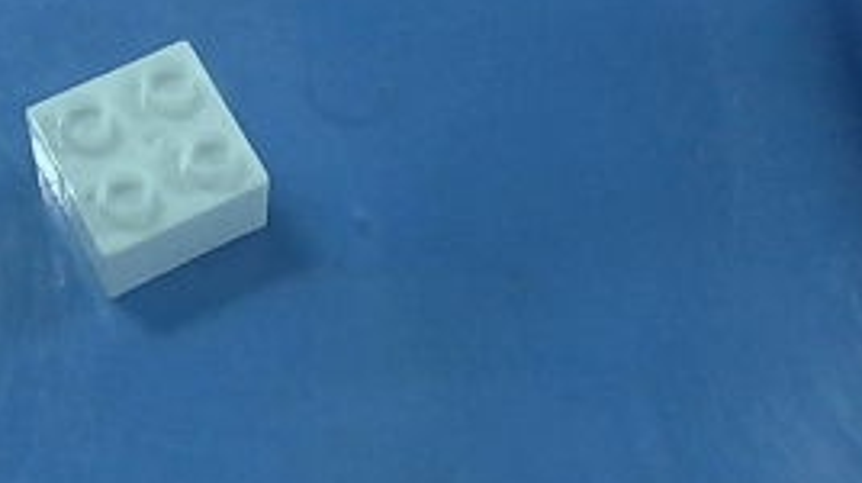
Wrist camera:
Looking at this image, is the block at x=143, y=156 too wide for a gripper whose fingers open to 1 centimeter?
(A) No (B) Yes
(B) Yes
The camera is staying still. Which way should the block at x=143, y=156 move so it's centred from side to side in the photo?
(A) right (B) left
(A) right
